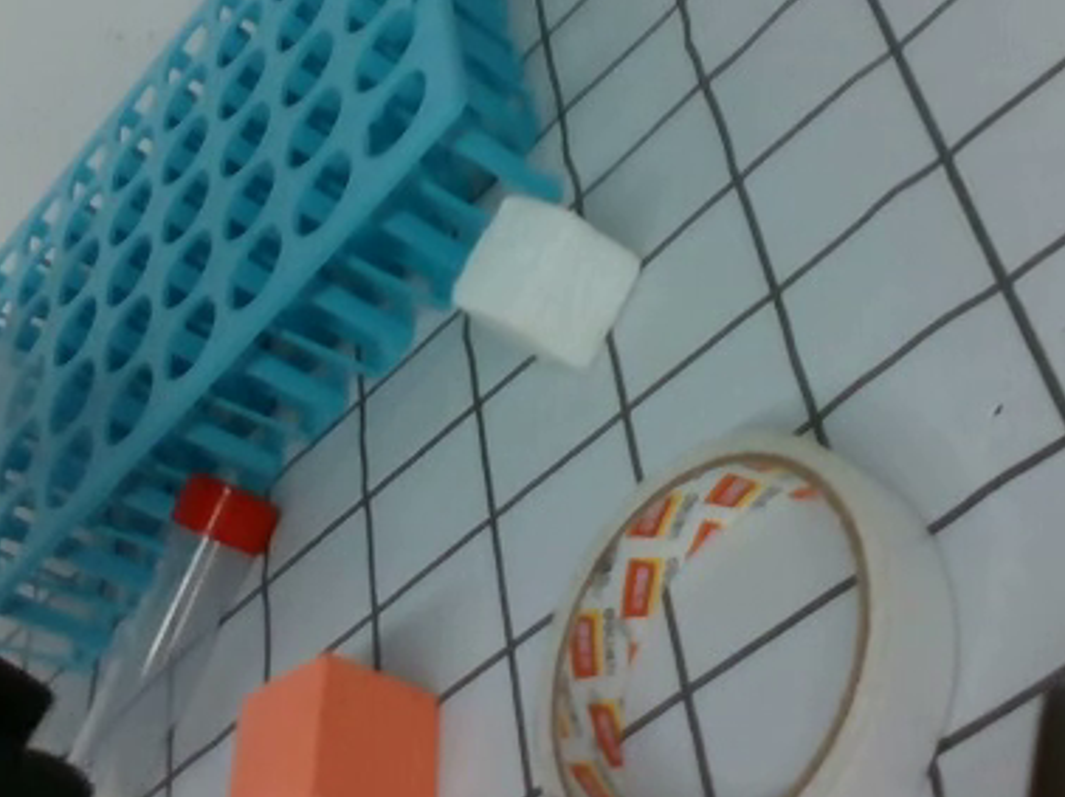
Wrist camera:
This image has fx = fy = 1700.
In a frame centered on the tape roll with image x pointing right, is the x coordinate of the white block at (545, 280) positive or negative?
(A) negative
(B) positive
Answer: (A)
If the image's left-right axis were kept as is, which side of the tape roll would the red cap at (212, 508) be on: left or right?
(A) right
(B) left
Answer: (B)
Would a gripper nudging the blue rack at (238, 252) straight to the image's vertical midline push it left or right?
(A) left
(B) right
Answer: (B)
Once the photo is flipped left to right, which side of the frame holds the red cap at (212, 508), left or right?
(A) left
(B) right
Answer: (B)
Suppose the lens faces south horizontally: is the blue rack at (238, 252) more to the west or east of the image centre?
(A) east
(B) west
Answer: (A)
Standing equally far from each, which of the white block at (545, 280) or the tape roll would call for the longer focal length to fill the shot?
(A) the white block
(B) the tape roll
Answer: (A)
